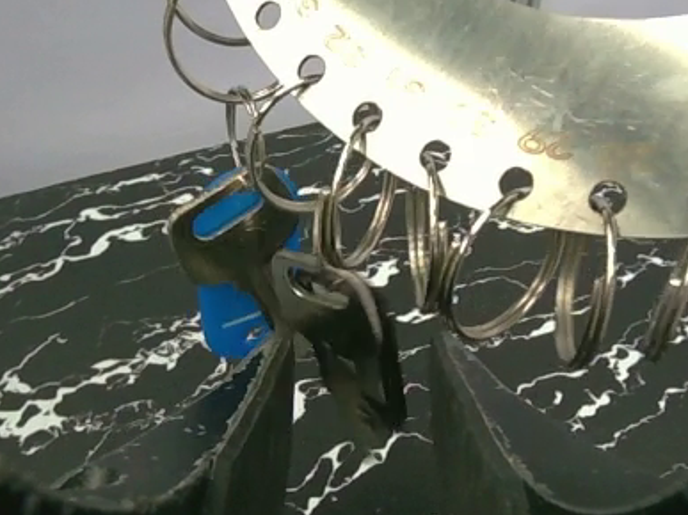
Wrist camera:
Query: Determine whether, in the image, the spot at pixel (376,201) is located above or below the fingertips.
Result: In the image, the spot at pixel (376,201) is above the fingertips.
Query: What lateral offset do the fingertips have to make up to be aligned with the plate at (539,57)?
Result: About 0.023 meters to the right.
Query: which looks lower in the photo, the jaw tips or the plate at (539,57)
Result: In the photo, the jaw tips appear lower than the plate at (539,57).
